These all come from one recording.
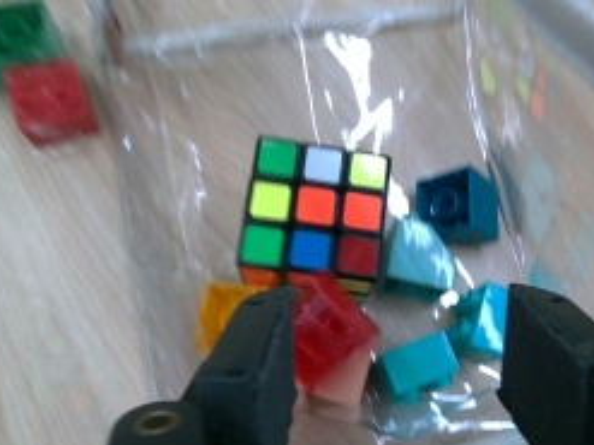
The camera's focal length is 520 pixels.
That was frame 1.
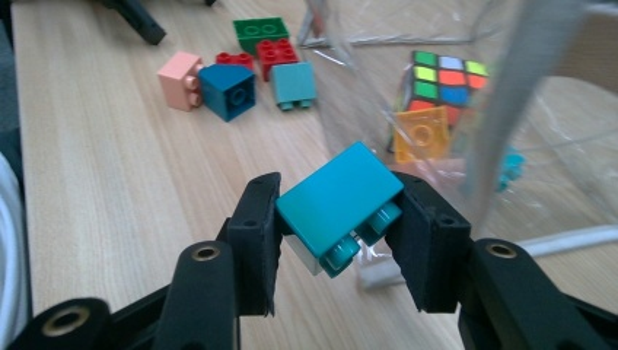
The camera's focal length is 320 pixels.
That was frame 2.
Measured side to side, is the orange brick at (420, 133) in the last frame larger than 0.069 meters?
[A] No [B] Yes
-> [A]
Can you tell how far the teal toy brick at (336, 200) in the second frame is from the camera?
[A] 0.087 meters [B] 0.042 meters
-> [A]
